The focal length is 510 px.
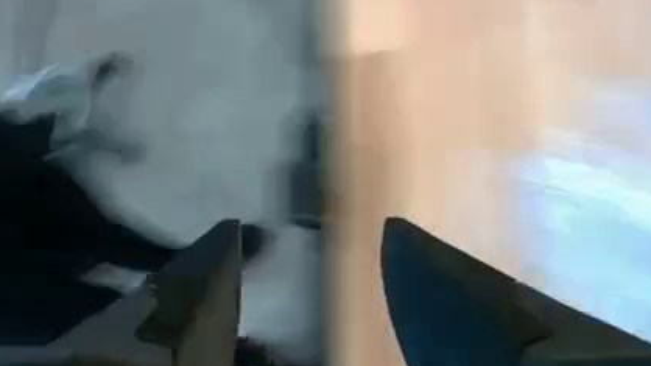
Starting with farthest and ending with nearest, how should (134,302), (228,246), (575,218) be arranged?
(575,218)
(228,246)
(134,302)

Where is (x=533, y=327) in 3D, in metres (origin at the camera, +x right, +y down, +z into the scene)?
(0.025, 0.018, 0.066)

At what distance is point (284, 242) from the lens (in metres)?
0.417

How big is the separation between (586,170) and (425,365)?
29.6cm

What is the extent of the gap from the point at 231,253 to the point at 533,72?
33.4 cm

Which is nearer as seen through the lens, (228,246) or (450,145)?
(228,246)

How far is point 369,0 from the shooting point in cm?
43.0

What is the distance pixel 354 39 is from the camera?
1.405ft

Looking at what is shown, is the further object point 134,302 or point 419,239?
point 419,239

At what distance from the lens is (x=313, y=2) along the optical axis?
454 mm

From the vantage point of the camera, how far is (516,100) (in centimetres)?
36.6

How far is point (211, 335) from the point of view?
0.239 feet

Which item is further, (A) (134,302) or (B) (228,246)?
(B) (228,246)

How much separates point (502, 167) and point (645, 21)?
12.9 cm

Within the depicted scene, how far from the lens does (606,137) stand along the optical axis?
340 mm

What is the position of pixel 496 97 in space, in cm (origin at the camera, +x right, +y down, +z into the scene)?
(12.0, -6.2, 37.2)

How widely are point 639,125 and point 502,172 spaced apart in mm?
84

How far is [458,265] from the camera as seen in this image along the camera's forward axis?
0.085 meters

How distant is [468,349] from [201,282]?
0.128 ft

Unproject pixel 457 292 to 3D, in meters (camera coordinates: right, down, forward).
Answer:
(0.019, 0.016, 0.077)

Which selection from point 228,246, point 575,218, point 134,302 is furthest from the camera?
point 575,218

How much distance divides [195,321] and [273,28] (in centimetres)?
43.9

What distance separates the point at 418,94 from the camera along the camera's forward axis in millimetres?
396
